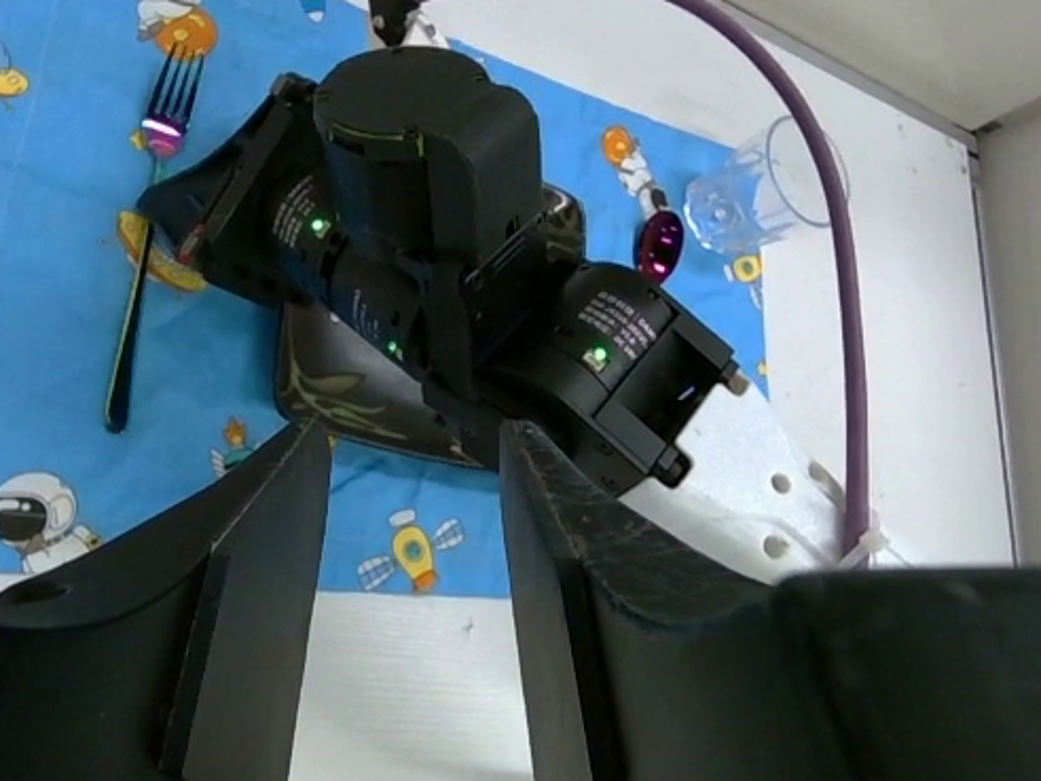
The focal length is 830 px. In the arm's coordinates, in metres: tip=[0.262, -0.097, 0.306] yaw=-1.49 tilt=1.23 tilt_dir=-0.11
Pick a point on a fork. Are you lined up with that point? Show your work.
Fork: at (166, 121)
Where the gripper would land if lowered vertically: (145, 537)
Error right in the picture ≈ -0.012 m, after correcting for the viewing angle (in raw pixels, the point is right of the landing spot)
Error up in the picture ≈ 0.218 m
Picture right, in the arm's axes = (cos(yaw), sin(yaw)) = (cos(-1.49), sin(-1.49)) = (0.081, -0.997)
Picture up, in the arm's axes = (-sin(yaw), cos(yaw)) = (0.997, 0.081)
Move = error right × picture right + error up × picture up = -0.012 × (0.081, -0.997) + 0.218 × (0.997, 0.081) = (0.216, 0.030) m
Goal = tip + move = (0.262, -0.097) + (0.216, 0.030) = (0.478, -0.067) m
Length of the move = √(0.216² + 0.030²) = 0.218 m
Lined up (within 0.02 m)? 0.218 ≥ 0.02, so no
